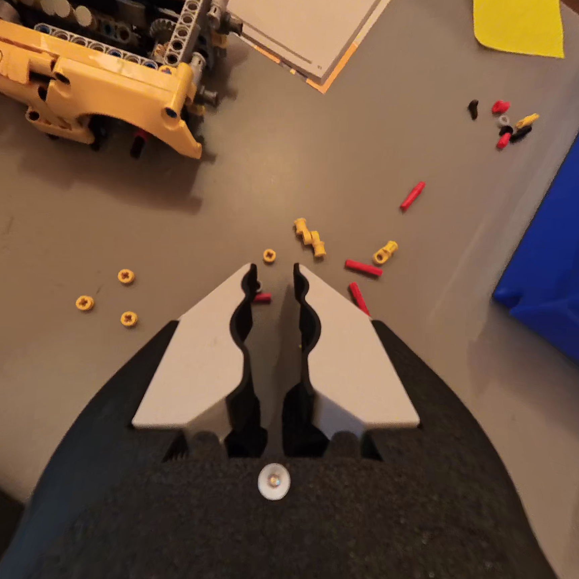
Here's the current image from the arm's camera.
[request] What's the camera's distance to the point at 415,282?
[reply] ~17.8 cm
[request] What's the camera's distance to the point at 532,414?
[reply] ~17.6 cm
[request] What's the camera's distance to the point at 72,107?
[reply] ~12.4 cm
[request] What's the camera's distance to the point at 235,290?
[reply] ~11.0 cm
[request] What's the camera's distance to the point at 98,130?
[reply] ~15.4 cm
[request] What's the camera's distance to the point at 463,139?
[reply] ~20.2 cm
